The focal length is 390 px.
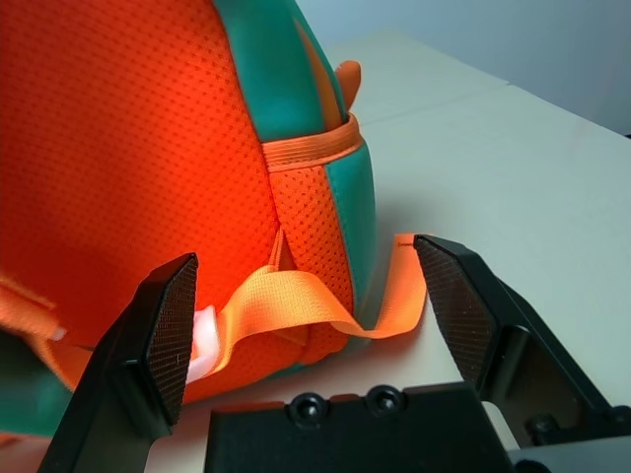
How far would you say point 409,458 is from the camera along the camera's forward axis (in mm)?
57

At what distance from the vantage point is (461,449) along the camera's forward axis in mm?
58

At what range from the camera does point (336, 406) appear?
0.065 metres

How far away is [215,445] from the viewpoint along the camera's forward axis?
0.201ft

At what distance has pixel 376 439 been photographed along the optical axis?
59mm

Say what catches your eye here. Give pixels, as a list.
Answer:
- orange strap (296,306)

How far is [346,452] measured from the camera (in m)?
0.058
